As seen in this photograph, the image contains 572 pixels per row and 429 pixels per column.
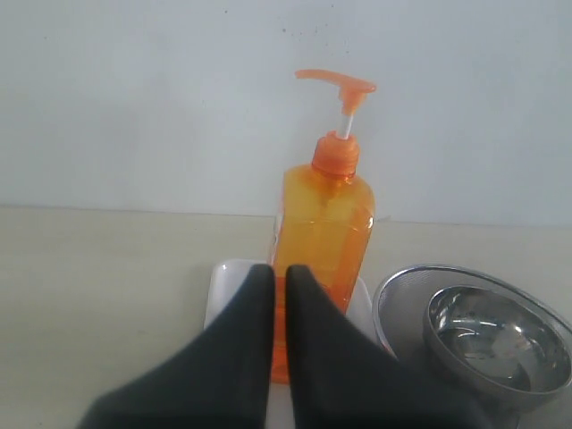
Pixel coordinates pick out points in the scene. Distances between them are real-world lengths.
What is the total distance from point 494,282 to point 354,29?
34.0 cm

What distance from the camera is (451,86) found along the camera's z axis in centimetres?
60.8

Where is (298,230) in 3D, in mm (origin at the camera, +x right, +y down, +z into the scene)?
(11, 27, 341)

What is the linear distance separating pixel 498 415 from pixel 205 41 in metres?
0.493

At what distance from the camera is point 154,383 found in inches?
2.41

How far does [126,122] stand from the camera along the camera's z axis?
1.823ft

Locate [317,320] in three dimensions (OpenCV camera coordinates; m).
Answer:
(0.006, 0.024, 0.083)

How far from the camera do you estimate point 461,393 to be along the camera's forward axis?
1.337 ft

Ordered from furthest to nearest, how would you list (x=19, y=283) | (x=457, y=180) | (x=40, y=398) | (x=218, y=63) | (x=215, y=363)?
(x=457, y=180)
(x=218, y=63)
(x=19, y=283)
(x=40, y=398)
(x=215, y=363)

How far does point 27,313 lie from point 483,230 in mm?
687

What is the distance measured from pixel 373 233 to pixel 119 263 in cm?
38.2

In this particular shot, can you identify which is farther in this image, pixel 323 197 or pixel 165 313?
pixel 165 313

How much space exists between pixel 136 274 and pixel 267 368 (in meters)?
0.473

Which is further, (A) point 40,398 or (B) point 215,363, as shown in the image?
(A) point 40,398

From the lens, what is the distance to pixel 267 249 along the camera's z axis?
1.998 ft

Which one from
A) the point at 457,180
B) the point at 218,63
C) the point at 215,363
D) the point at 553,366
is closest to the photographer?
the point at 215,363

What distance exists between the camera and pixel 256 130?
59.3 cm

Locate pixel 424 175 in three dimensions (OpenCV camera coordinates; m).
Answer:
(0.221, -0.030, 0.693)

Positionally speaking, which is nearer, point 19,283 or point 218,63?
point 19,283

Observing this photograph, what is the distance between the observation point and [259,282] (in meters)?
0.101

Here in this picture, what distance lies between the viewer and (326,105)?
59.0cm

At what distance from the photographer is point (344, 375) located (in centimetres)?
6.2

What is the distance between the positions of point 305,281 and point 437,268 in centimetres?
45.8
